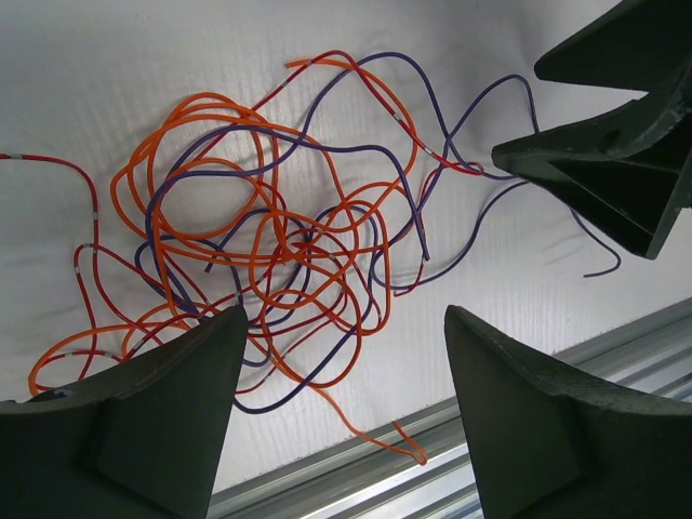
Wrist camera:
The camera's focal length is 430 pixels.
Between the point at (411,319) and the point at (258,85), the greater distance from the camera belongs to the point at (411,319).
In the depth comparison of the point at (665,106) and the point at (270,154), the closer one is the point at (665,106).
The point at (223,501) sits two hundred fifteen millimetres from the camera.
